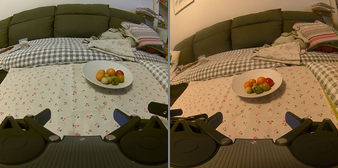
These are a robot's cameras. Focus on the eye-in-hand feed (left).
Question: depth check: point x=52, y=50 vs the folded floral cloth at x=115, y=49, which is farther
A. point x=52, y=50
B. the folded floral cloth at x=115, y=49
Answer: B

Question: What distance is the dark green sofa at x=80, y=19 from the camera at?
A. 178.2 centimetres
B. 40.0 centimetres
C. 84.4 centimetres
Answer: C

Question: I need to know which is nearer the camera, the grey checked blanket at x=60, y=51 or the cherry-print cloth at x=57, y=93.
A. the cherry-print cloth
B. the grey checked blanket
Answer: A

Question: I'd like the distance from the camera to the white ribbed plate at x=92, y=67.
A. 43.8 centimetres
B. 237.3 centimetres
C. 135.1 centimetres
D. 76.9 centimetres
Answer: A

Question: Camera-to-striped pillow at x=144, y=34 range?
A. 60.4 centimetres
B. 112.0 centimetres
Answer: A

Question: How far back from the lens is point x=151, y=43?
A. 214.0 centimetres
B. 57.0 centimetres
C. 88.6 centimetres
D. 137.7 centimetres
Answer: B

Question: Can you tell how far point x=53, y=11 is from the camera?
A. 149.2 centimetres
B. 45.4 centimetres
C. 270.7 centimetres
D. 82.3 centimetres
Answer: D

Question: Let me know the depth of point x=17, y=35.
A. 131.5 centimetres
B. 80.5 centimetres
C. 49.2 centimetres
Answer: B

